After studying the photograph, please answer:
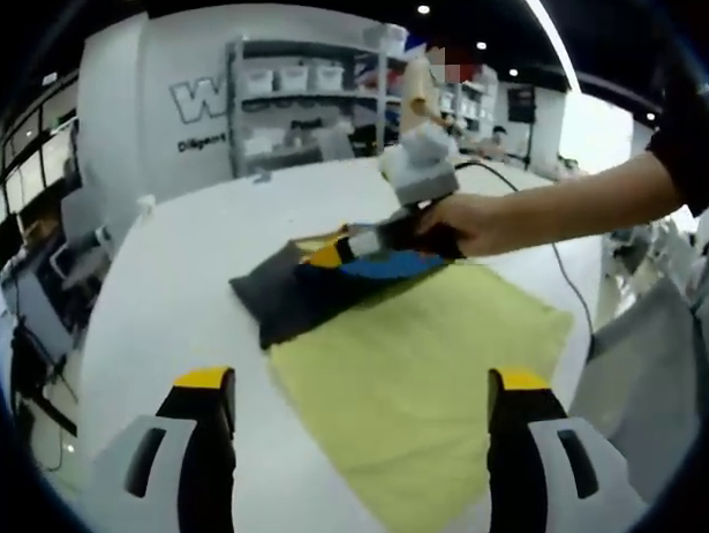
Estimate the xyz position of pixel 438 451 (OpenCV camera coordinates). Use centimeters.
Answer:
(7.2, 16.1, 16.0)

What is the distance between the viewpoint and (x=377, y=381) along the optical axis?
0.740 feet

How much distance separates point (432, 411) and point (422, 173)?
224 mm

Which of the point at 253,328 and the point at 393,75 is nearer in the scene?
the point at 253,328

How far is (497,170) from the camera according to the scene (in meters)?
1.31

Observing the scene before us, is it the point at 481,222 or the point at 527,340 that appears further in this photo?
the point at 527,340

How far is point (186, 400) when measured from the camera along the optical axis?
6.5 centimetres

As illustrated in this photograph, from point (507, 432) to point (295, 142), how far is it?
2.46 m

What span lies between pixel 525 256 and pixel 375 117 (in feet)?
10.67

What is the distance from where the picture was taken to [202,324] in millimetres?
278

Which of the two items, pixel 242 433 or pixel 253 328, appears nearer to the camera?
pixel 242 433

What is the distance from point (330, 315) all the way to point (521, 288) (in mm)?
310

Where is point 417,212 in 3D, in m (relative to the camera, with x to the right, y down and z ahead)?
(0.061, -0.052, 0.228)

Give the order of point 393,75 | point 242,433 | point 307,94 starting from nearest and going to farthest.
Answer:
point 242,433 < point 307,94 < point 393,75

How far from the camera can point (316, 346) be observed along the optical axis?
0.26m

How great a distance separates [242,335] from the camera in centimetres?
27.0

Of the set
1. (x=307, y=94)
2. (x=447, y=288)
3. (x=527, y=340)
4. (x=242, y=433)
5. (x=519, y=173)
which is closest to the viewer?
(x=242, y=433)

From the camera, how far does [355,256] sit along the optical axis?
254 millimetres

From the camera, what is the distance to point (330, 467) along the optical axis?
0.15 m

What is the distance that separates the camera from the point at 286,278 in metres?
0.35

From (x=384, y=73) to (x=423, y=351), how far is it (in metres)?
2.80

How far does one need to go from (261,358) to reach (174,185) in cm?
258.4

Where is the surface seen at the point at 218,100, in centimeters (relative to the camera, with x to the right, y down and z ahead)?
(-139.5, -166.5, 179.2)
